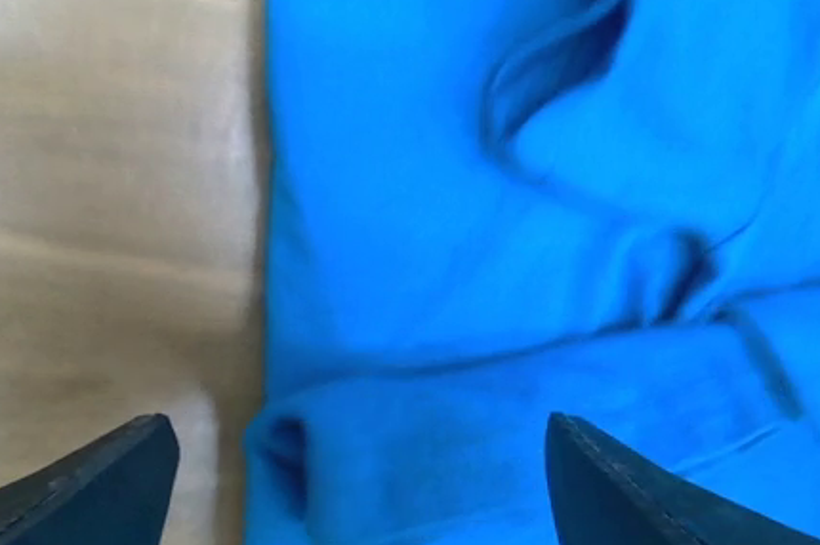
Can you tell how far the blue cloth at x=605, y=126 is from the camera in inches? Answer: around 6.9 inches
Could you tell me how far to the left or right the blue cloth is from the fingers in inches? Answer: 2.3 inches to the right
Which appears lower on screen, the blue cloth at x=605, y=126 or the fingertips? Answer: the fingertips
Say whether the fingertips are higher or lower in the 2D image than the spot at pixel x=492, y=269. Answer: lower
